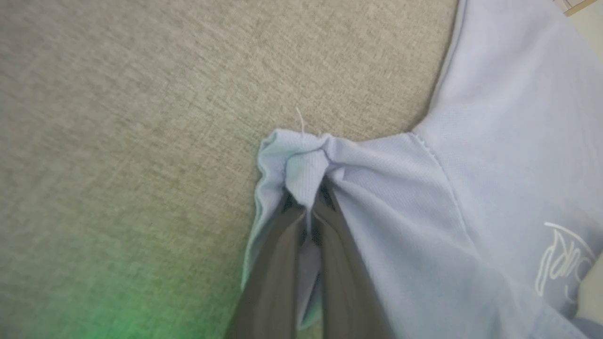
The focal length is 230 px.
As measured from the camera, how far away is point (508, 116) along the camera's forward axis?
16.2 centimetres

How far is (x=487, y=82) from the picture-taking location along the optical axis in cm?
15.4

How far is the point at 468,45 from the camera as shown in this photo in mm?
142

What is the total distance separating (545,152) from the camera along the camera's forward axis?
168 millimetres

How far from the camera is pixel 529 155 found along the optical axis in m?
0.167

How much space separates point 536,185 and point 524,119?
0.050 meters

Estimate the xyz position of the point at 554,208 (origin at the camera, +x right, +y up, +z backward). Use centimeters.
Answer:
(18.6, -3.5, -15.9)

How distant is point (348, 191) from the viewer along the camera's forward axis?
0.109 meters

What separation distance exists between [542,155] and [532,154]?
10 mm

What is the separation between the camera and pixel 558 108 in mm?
163

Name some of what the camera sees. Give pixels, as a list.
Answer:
- puckered knot [302,155]

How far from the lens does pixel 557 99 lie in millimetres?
162

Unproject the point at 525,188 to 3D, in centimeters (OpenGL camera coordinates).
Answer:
(16.4, -2.0, -16.1)
